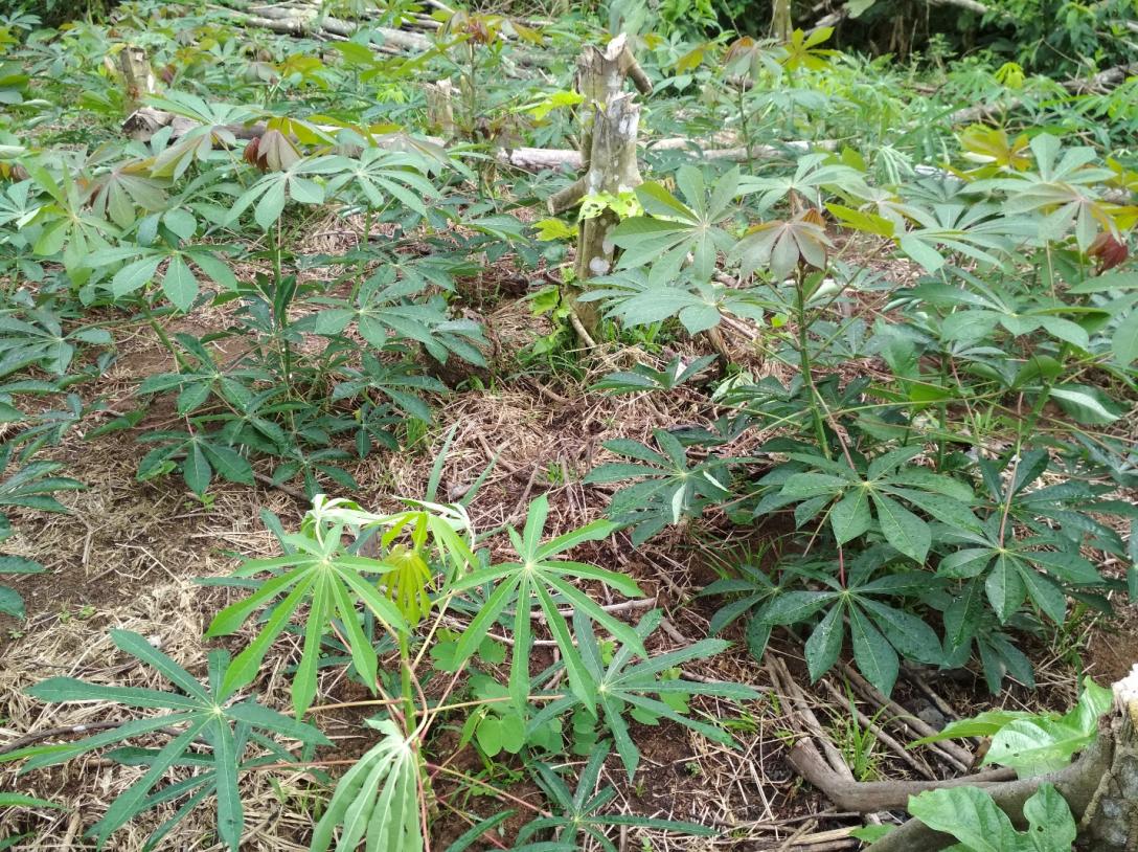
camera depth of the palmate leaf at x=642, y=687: 1.5 m
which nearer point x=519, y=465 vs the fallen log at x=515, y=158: point x=519, y=465
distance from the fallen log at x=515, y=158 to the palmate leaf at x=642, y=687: 1.9 m
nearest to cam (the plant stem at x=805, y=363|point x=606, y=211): the plant stem at x=805, y=363
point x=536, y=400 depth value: 2.3 m
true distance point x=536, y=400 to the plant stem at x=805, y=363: 0.7 m
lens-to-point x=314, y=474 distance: 2.0 m
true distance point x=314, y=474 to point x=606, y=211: 0.8 m
